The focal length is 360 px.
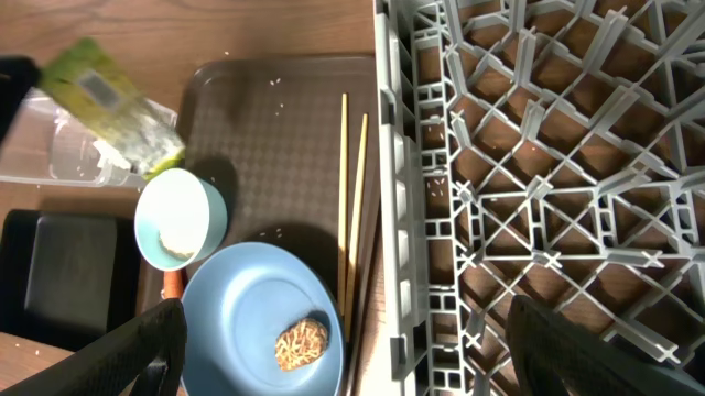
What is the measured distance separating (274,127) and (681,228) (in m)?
0.39

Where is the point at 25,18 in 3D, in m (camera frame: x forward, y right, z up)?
(0.700, -0.636, 0.351)

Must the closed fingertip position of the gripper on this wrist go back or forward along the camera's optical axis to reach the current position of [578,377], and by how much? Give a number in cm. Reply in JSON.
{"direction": "back", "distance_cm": 2.5}

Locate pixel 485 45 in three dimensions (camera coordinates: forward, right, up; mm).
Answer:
(345, 132, 146)

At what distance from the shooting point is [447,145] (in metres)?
0.34

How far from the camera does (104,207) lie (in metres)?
0.54

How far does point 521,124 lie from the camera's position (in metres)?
0.31

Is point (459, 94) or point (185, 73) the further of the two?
point (185, 73)

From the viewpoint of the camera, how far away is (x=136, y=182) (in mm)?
452

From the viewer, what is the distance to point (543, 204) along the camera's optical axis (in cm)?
30.2

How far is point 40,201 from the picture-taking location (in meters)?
0.60

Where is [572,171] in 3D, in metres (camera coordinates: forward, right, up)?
(0.302, 0.190, 0.021)

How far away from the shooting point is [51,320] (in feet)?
1.81

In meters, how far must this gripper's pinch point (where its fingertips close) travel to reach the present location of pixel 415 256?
0.22

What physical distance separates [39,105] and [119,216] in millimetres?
312

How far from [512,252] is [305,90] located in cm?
28.4

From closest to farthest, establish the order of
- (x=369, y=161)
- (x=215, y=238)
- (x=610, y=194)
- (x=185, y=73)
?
(x=610, y=194) → (x=369, y=161) → (x=215, y=238) → (x=185, y=73)

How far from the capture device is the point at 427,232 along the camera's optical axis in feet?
1.12

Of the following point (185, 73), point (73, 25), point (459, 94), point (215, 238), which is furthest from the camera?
point (73, 25)

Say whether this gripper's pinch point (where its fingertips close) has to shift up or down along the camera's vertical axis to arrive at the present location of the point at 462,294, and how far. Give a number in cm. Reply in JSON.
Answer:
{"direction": "down", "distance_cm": 5.5}

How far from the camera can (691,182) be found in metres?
0.27

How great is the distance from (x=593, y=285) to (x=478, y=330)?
0.10m

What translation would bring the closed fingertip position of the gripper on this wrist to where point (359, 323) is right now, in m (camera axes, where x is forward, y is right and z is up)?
(0.265, 0.011, -0.094)

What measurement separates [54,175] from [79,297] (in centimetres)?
21.9

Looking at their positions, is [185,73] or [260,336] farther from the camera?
[185,73]

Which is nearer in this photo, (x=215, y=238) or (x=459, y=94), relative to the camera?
(x=459, y=94)

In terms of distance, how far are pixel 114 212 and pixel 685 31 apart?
67.2 cm
